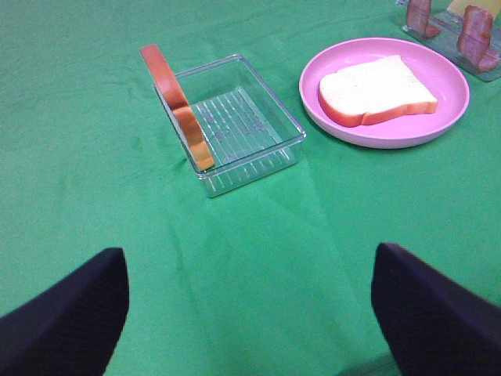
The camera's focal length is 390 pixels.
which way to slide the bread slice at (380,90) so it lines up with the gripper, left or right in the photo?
left
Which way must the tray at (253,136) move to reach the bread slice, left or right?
right
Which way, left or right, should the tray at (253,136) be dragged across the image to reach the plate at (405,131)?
right
